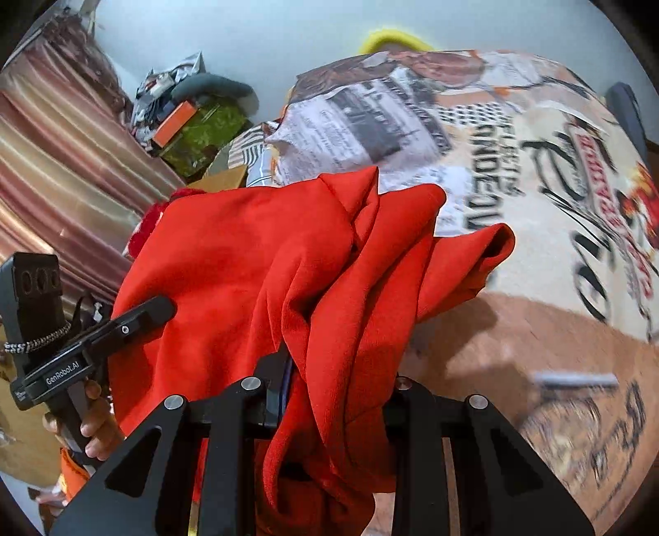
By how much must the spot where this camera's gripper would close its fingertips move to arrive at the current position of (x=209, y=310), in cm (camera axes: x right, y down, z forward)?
(-6.6, -1.4, 0.9)

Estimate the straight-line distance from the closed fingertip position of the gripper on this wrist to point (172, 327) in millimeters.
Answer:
89

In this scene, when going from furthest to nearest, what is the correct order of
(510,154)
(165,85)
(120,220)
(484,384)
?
(120,220) → (165,85) → (510,154) → (484,384)

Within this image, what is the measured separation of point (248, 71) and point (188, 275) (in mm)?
1537

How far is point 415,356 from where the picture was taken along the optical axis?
0.186m

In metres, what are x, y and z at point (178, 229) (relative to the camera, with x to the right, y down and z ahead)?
(-0.100, -0.030, 0.158)

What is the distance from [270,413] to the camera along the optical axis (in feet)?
0.217

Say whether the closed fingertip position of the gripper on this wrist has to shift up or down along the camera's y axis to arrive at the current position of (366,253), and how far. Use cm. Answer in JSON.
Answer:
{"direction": "up", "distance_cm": 4.3}

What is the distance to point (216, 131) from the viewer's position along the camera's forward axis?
124.4 cm

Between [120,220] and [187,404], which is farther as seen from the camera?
[120,220]

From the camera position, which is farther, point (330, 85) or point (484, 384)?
point (330, 85)

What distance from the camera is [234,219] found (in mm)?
163

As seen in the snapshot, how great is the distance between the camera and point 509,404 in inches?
5.02

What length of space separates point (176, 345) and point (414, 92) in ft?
1.593

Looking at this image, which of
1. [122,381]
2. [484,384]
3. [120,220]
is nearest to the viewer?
[122,381]

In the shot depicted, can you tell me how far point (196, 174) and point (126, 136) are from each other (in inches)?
24.01

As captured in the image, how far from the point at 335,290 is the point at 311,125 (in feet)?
1.210

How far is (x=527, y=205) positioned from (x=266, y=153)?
0.423 meters

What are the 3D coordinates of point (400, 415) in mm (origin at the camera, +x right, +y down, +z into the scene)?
(25, 45, 68)

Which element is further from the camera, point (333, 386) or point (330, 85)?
point (330, 85)

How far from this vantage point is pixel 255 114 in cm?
140.4

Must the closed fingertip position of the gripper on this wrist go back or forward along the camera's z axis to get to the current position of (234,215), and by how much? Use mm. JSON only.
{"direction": "forward", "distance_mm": 34}

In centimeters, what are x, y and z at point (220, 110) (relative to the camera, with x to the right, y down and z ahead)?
(-61.4, -98.6, 123.3)

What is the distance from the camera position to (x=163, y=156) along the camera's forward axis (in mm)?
1272

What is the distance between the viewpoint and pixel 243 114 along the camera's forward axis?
4.640ft

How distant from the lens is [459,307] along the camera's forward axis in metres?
0.184
